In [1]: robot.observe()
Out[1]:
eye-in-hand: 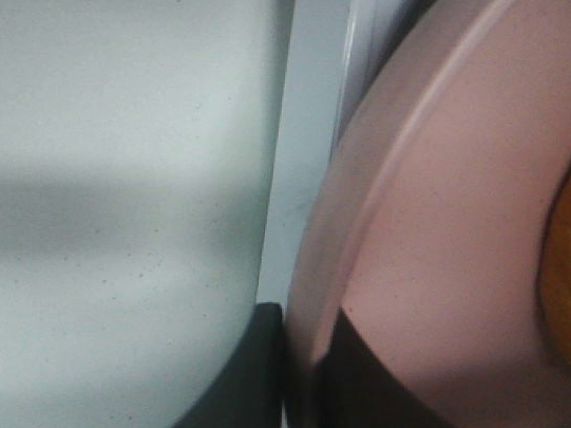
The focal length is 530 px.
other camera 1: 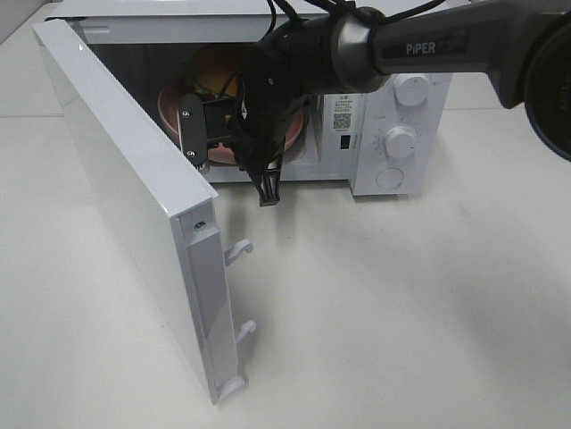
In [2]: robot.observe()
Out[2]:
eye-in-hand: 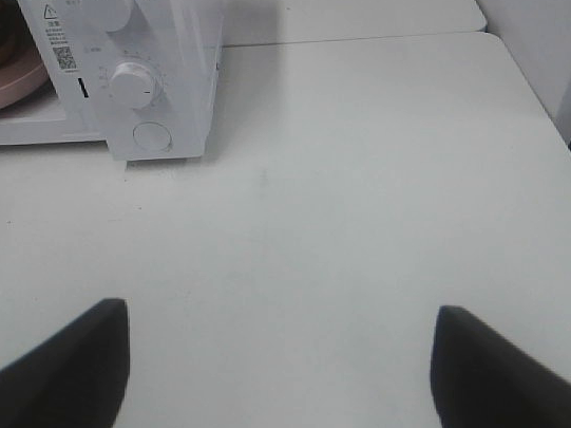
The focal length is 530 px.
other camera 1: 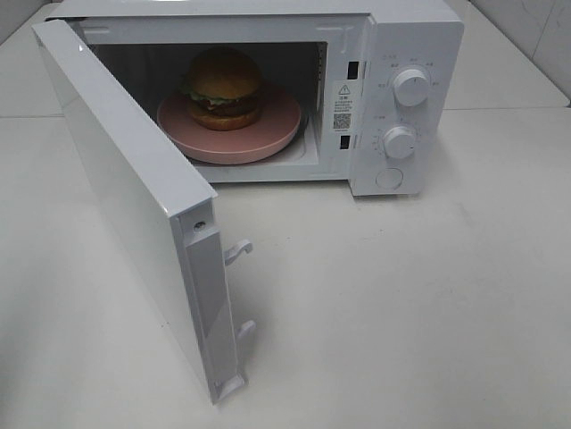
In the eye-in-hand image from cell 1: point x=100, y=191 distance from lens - 14.9 cm.
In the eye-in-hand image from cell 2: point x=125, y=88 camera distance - 44.3 cm.
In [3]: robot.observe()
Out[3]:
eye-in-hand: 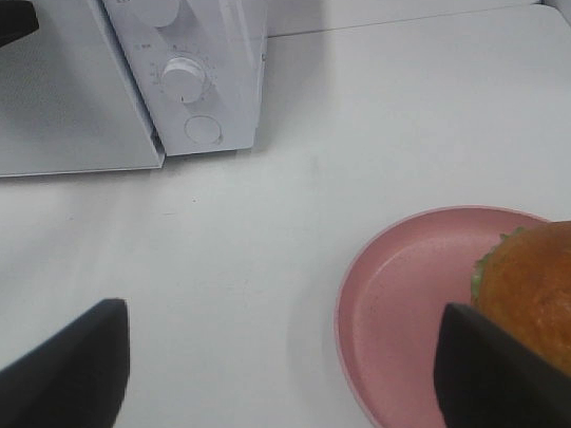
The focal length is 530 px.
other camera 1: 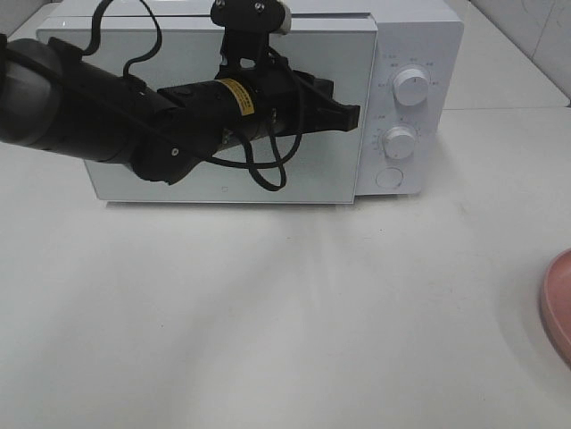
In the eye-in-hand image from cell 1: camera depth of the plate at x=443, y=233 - 12.7 cm.
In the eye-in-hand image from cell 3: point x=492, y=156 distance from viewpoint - 48.6 cm.
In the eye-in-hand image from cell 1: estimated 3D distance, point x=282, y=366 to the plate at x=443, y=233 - 5.5 cm.
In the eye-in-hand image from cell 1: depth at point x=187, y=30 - 15.2 cm.
